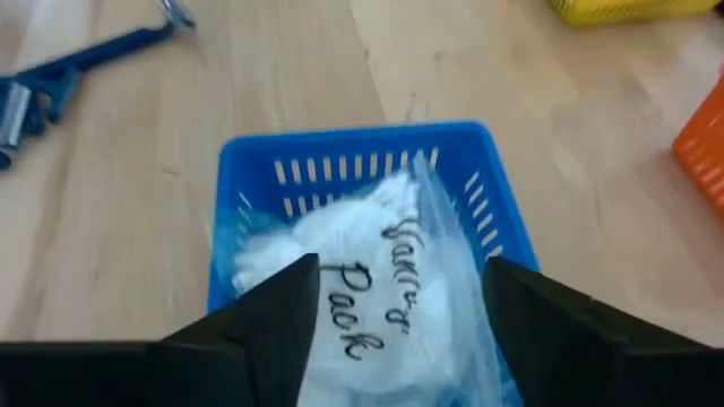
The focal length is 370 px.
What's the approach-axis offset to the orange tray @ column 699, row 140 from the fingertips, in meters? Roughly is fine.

about 0.11 m

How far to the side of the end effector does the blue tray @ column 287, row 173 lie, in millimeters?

left: 44 mm

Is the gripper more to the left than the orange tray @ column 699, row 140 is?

yes

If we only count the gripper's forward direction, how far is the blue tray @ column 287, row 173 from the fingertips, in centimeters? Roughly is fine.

about 6 cm

